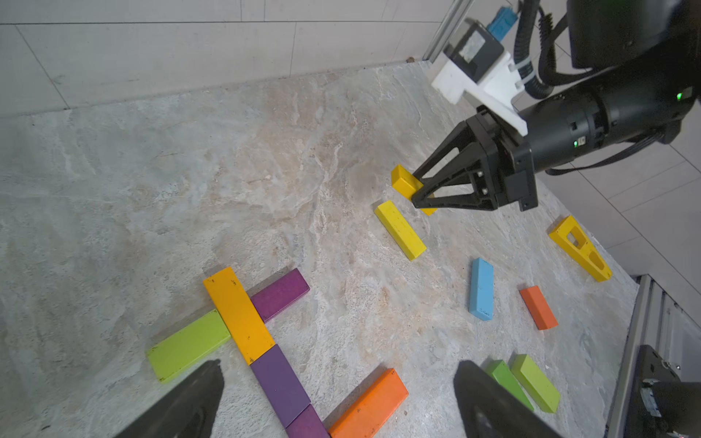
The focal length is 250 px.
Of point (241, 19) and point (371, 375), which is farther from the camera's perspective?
point (241, 19)

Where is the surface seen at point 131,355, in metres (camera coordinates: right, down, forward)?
(-0.180, 0.100, 0.210)

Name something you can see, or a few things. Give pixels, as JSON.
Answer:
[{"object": "ribbed black cable", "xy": [522, 38]}, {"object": "green light", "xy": [679, 95]}]

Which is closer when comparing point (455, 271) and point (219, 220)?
point (219, 220)

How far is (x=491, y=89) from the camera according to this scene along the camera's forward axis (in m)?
0.201

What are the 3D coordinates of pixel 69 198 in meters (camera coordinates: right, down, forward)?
(-0.273, -0.031, 0.246)

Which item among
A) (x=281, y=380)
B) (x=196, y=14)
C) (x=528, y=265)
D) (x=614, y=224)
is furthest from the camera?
(x=614, y=224)

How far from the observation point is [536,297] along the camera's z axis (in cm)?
37.8

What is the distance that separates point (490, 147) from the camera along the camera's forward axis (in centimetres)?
22.8

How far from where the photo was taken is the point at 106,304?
0.220 m

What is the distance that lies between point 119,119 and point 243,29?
20.7 cm

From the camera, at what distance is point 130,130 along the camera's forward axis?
0.299 meters

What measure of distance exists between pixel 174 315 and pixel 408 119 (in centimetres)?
49.3

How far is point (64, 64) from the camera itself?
10.91 inches

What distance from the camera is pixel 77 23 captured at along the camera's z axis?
264 millimetres

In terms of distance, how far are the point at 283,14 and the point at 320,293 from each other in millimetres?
401

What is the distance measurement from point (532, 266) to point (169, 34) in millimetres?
642

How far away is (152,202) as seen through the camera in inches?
10.65
